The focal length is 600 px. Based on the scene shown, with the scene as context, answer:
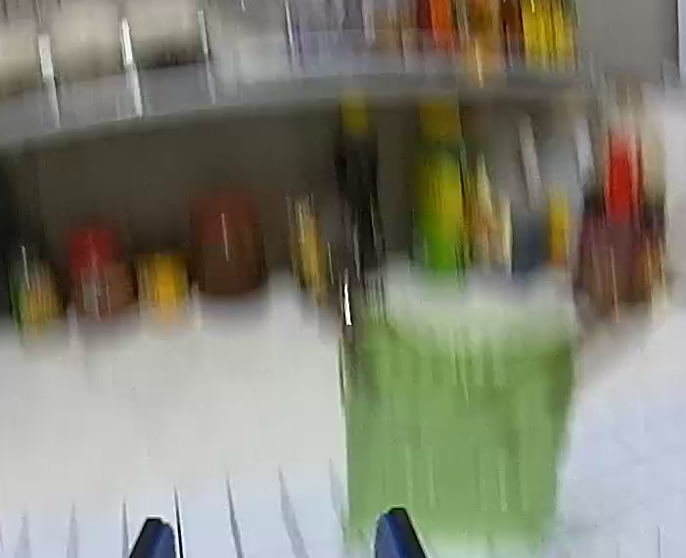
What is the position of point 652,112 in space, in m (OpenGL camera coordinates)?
(0.414, 0.237, -0.714)

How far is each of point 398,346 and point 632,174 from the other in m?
0.47

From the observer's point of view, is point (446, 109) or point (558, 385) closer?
point (558, 385)

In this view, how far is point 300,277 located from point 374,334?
41.0 cm

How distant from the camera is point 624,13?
0.87m

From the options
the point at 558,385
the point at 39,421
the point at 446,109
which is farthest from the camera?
the point at 446,109

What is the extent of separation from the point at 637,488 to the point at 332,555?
0.815 feet

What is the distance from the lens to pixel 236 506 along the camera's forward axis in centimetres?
41.4

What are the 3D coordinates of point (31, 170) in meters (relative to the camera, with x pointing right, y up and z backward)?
(-0.391, 0.153, -0.696)

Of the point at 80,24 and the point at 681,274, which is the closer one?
the point at 80,24

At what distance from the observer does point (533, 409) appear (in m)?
0.33

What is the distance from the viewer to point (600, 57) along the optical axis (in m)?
0.88

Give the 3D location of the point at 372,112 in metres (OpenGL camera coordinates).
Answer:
(0.042, 0.223, -0.782)

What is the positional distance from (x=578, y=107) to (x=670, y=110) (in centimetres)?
13.8

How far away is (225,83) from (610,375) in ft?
1.66

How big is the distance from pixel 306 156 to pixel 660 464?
22.25 inches

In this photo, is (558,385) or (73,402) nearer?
(558,385)

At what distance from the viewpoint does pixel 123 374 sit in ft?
2.01

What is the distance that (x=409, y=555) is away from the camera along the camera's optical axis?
0.321 feet

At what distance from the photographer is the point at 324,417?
0.53m

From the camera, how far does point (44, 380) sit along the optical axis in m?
0.61

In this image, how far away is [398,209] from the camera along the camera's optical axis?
0.84 metres

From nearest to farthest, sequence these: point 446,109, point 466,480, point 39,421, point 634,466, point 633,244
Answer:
point 466,480
point 634,466
point 39,421
point 633,244
point 446,109
